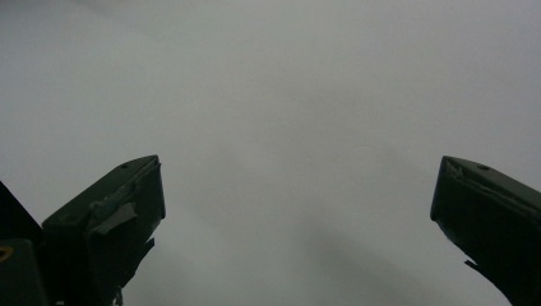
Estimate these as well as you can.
Prompt: Tell me which of the spot at pixel [360, 233] and the spot at pixel [251, 167] is more distant from the lens.
Response: the spot at pixel [251, 167]

Prompt: Please give distance of the spot at pixel [251, 167] from the spot at pixel [360, 233].
Response: 0.074 meters

Prompt: Estimate depth: the spot at pixel [504, 120].
Response: 0.172 meters

Prompt: Please tell me whether the spot at pixel [255, 240] or the spot at pixel [294, 147] is farther from the camera.
Response: the spot at pixel [294, 147]

Prompt: what's the real distance the spot at pixel [294, 147] to the spot at pixel [504, 120]
Response: 0.132 meters

Prompt: How much distance separates the camera from the spot at pixel [300, 208]?
Response: 0.159 meters

